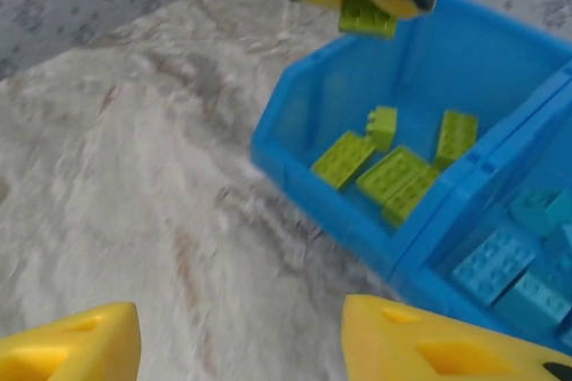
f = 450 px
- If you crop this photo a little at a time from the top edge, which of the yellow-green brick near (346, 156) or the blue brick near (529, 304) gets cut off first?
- the yellow-green brick
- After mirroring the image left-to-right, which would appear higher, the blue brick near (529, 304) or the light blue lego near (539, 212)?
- the light blue lego
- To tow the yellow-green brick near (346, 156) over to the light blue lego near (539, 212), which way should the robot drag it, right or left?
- right
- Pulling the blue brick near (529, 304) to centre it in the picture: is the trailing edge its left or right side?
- right
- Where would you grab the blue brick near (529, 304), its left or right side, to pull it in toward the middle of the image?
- left
